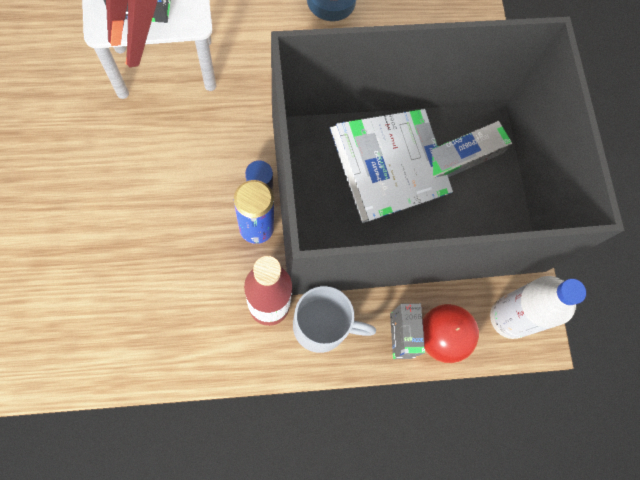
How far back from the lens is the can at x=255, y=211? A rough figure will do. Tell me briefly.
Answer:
I'd estimate 79 centimeters.
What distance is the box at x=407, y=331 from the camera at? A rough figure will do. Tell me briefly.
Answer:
I'd say 81 centimeters.
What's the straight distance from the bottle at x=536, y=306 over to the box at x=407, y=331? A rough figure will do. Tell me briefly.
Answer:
Around 17 centimeters, point to point.
